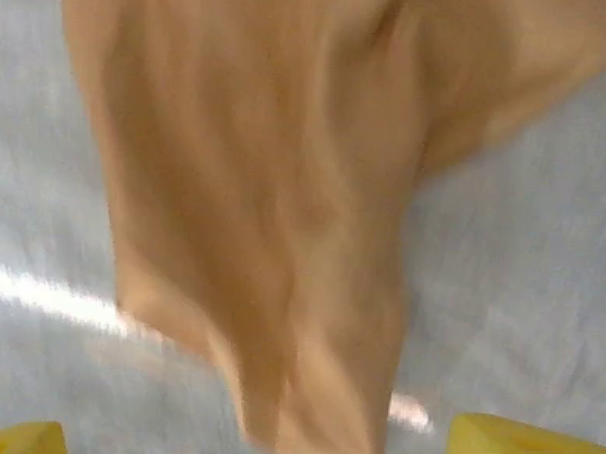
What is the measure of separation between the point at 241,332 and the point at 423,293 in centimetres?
5.6

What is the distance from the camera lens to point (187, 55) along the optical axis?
171mm

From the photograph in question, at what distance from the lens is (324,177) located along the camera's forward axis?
16.8 centimetres

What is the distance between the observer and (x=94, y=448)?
198mm

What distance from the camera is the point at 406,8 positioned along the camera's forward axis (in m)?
0.166

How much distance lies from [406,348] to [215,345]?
0.190ft

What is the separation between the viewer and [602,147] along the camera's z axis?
179 millimetres

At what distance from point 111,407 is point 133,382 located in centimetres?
1.2

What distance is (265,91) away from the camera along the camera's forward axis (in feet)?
0.570

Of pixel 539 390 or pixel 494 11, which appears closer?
pixel 494 11

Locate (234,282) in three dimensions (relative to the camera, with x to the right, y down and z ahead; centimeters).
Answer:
(-2.1, 1.7, 18.3)

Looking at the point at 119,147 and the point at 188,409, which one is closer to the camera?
the point at 119,147

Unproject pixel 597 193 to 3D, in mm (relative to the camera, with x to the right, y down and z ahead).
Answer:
(84, -10, 181)

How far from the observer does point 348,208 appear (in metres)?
0.168

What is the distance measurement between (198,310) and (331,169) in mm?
58

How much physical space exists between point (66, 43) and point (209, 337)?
9.9cm

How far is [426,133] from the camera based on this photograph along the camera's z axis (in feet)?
0.567

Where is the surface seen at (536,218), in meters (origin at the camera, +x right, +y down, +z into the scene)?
(0.067, -0.003, 0.183)

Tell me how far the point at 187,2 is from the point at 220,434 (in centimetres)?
13.2

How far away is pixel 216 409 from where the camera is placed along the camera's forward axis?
0.194m

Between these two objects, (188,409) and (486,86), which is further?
(188,409)
